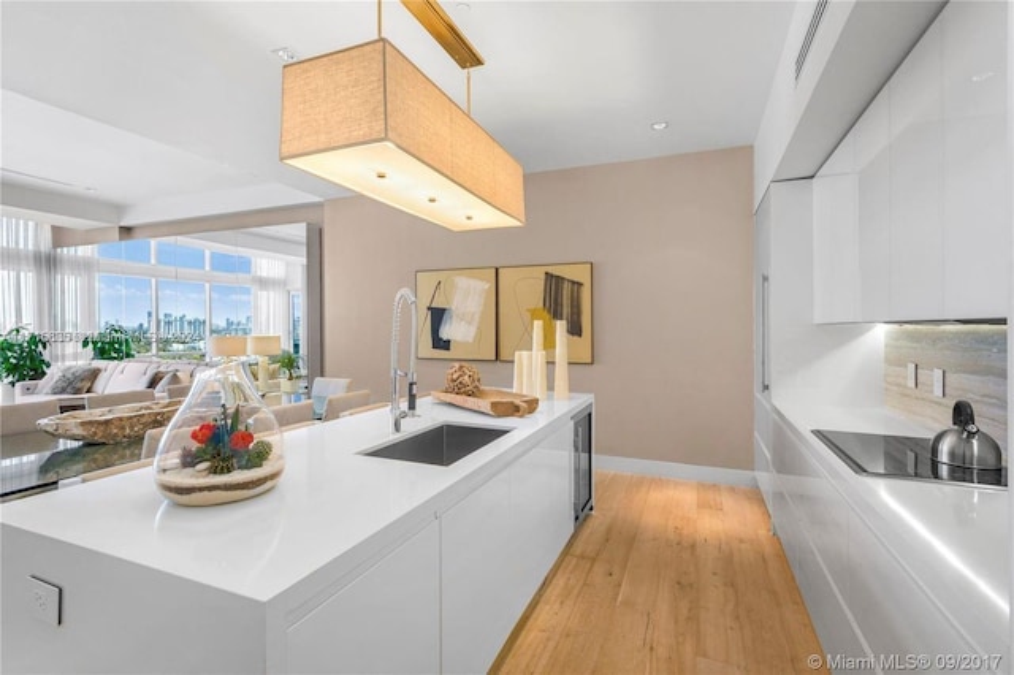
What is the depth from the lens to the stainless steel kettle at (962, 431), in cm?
151.6
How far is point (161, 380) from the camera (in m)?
5.645
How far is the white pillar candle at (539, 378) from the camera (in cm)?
282.4
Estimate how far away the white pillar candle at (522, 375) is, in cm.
288.1
